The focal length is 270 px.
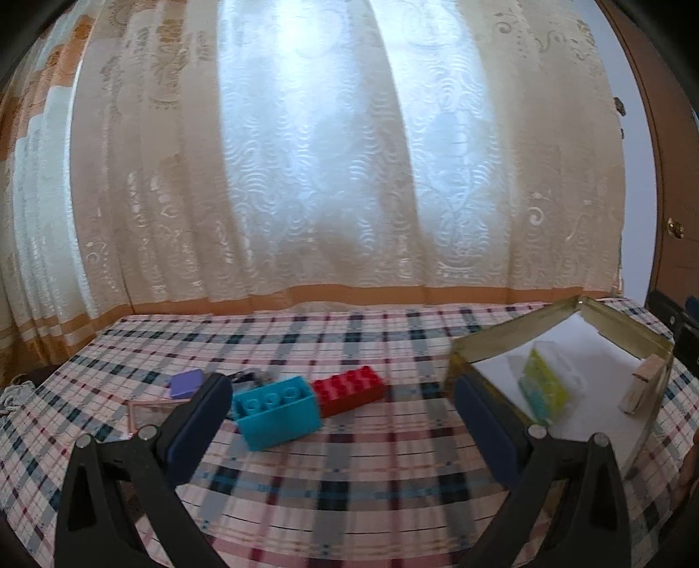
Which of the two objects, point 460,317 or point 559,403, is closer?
point 559,403

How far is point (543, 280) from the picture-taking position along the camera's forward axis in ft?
1.00

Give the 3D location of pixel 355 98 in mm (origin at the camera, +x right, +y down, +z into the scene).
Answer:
(16, -235, 248)

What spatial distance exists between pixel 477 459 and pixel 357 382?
104 mm

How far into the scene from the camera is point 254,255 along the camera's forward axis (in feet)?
1.11

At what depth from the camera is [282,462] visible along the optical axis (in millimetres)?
146

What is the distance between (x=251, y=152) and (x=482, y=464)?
14.86 inches

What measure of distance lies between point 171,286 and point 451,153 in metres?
0.42

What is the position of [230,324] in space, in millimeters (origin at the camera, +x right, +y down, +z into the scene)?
(-149, 34, 335)

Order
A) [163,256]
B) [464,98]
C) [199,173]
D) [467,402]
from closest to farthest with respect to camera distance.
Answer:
[467,402] → [464,98] → [199,173] → [163,256]

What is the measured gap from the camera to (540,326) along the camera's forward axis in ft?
0.84

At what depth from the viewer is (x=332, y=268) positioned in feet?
1.15

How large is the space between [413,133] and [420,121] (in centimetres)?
1.7

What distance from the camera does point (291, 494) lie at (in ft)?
0.41

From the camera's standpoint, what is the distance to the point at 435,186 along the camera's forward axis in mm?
278

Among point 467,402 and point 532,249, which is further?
point 532,249

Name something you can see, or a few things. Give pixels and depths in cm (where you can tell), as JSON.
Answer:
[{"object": "small patterned box", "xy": [642, 388]}, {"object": "gold-rimmed tray", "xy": [493, 341], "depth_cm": 22.1}, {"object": "checked tabletop", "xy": [349, 480], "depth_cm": 13.2}, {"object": "small purple block", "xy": [187, 383], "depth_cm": 20.0}, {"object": "flat pinkish card", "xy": [144, 413], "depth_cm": 13.9}, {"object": "teal brick", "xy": [276, 412], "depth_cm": 15.0}]

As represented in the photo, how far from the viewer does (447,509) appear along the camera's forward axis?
10.4 centimetres
